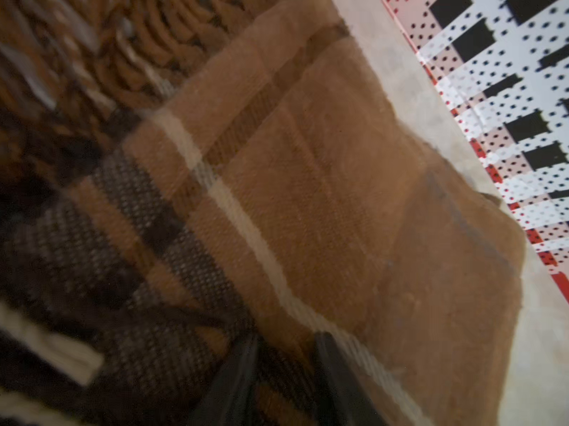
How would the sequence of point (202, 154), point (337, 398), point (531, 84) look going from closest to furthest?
point (337, 398)
point (202, 154)
point (531, 84)

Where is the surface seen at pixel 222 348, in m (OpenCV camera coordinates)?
(-0.020, 0.040, 0.076)

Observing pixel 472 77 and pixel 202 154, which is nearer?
pixel 202 154

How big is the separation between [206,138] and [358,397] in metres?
0.086

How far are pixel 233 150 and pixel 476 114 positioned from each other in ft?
0.757

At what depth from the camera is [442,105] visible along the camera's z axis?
20.3 centimetres

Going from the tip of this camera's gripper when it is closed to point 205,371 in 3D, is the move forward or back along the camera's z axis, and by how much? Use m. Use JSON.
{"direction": "back", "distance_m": 0.024}

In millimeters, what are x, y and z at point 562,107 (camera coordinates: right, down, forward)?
(203, -72, 176)

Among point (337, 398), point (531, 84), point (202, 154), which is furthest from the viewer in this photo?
point (531, 84)

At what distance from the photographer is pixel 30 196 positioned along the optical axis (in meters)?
0.063

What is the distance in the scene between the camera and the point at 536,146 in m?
0.200

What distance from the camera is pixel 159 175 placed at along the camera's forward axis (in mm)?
76

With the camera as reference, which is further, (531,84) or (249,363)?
(531,84)

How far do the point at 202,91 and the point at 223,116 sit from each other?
11mm

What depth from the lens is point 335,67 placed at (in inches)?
4.64

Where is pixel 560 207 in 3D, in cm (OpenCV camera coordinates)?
(25.1, -0.5, 21.9)

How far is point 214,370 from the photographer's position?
76 millimetres

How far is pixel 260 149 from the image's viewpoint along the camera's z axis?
9.4 cm

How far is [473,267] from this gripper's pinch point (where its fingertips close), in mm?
121

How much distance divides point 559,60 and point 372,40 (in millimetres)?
123

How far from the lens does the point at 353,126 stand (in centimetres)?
11.8

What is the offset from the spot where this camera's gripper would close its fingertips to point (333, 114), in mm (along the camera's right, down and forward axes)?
(24, -93, 18)

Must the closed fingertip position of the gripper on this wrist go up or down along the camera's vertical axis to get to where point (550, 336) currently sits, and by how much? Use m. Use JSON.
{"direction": "down", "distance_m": 0.054}

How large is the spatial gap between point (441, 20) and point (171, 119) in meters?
0.220

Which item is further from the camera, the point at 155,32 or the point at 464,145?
the point at 464,145

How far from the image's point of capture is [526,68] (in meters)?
0.174

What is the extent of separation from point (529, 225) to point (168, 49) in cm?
33.4
